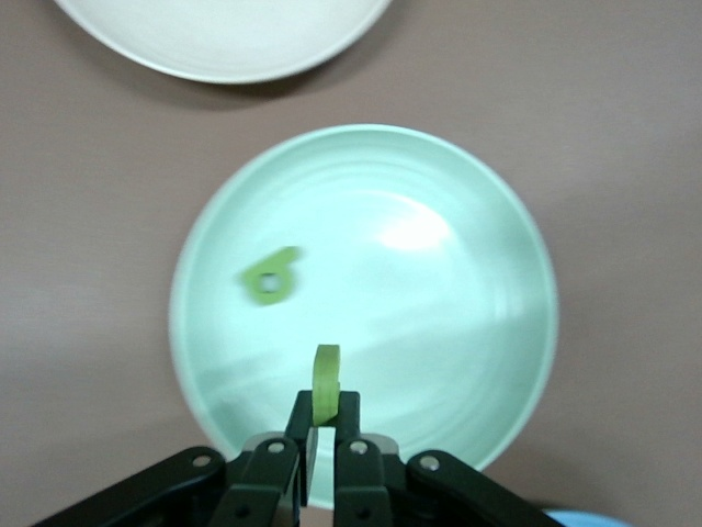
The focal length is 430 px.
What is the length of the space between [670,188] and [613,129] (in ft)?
0.17

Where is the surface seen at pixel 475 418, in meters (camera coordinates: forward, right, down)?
(0.237, 0.068, 0.084)

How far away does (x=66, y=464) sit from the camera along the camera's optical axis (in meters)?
0.22

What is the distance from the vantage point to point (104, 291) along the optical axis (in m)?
0.23

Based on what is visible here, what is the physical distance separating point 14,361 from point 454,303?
23.8 centimetres

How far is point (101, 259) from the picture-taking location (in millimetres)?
226

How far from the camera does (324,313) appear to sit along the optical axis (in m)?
0.23

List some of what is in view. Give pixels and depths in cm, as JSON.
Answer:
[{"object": "pale green plate", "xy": [439, 296], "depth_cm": 24.3}, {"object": "small green letter", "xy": [326, 378], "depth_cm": 15.0}, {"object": "cream plate", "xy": [218, 33], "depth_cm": 23.0}]

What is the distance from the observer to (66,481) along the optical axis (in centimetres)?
22.3

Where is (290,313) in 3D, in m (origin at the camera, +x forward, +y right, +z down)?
(0.233, -0.035, 0.025)

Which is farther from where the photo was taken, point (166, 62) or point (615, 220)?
point (615, 220)

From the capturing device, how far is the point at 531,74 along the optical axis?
25.6cm

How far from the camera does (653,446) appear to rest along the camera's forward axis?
26.3 cm

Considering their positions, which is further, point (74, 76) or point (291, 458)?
point (74, 76)

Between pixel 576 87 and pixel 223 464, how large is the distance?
0.28 meters

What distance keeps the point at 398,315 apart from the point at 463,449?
0.08m

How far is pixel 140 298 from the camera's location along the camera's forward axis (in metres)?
0.23

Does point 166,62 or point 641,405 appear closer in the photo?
point 166,62
